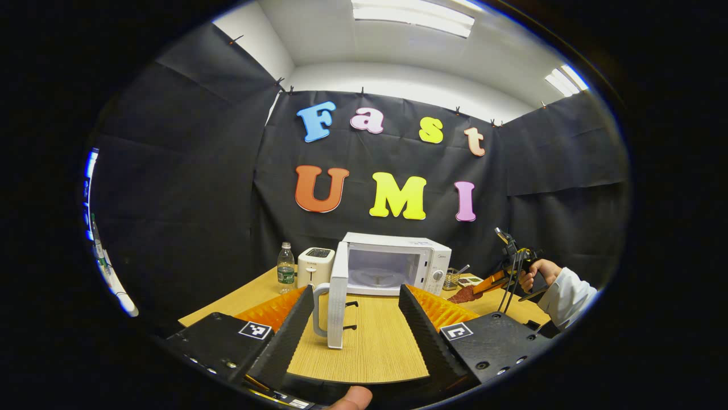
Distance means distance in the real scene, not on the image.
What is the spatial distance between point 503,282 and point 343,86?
1610 millimetres

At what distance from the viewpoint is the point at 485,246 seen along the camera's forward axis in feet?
3.36

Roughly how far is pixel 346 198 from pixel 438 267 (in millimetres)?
649

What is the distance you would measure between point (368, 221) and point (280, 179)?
57.5 centimetres

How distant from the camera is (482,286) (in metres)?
0.41

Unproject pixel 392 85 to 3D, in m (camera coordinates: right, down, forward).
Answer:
(0.257, -1.140, 1.151)

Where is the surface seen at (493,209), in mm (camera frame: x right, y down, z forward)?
(946, 10, 1048)

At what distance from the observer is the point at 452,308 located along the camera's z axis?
93mm

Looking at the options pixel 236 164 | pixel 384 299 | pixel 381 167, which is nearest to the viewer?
pixel 384 299

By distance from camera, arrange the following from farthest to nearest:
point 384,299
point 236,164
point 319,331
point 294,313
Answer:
point 236,164, point 384,299, point 319,331, point 294,313

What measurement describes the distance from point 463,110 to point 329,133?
114.7 centimetres

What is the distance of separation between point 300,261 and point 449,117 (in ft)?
4.75

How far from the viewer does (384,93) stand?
1134mm

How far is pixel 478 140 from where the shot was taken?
1.10 metres

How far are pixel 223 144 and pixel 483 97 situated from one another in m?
2.21

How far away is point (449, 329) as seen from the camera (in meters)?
0.07

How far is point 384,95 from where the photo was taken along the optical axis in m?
1.13

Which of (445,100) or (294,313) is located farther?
(445,100)

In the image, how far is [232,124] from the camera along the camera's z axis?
679 mm

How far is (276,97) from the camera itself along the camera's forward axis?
93.9 cm

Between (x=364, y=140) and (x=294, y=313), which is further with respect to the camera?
(x=364, y=140)

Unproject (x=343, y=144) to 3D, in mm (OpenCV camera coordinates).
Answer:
(-108, -443, 1050)

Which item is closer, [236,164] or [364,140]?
[236,164]
